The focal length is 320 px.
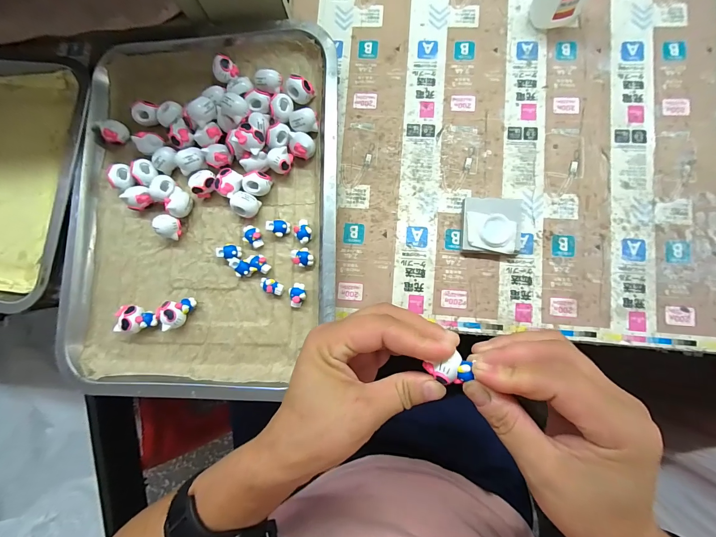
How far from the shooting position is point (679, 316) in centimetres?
27.9

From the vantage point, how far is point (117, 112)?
13.62 inches

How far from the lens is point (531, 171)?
30.3cm

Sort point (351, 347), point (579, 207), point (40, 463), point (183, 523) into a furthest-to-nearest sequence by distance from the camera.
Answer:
point (40, 463) > point (579, 207) > point (183, 523) > point (351, 347)

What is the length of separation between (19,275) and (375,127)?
15.61 inches

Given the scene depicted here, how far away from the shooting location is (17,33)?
0.350m

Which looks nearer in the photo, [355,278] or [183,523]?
[183,523]

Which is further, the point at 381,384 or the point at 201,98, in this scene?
the point at 201,98

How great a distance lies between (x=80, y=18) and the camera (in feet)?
1.094

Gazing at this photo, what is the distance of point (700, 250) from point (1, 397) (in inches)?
41.07

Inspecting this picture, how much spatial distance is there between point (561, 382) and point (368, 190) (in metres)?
0.221

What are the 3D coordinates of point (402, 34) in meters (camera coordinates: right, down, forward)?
(0.044, -0.235, 0.325)

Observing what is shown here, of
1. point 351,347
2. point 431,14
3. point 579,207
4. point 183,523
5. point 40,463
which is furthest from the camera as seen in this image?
point 40,463

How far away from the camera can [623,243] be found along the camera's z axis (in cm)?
29.0

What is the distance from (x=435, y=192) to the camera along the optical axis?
0.307 meters

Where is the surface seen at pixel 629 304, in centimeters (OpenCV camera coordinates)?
(24.0, 3.2, 28.5)

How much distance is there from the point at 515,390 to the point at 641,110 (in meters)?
0.303

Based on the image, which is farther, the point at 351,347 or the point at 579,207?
the point at 579,207

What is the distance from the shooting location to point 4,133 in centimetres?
33.9

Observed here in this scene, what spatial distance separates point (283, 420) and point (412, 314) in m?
0.101

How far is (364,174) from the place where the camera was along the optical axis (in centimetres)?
31.5

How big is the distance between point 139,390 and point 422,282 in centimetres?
27.4

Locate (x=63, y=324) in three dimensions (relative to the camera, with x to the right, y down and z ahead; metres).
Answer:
(-0.281, 0.054, 0.308)
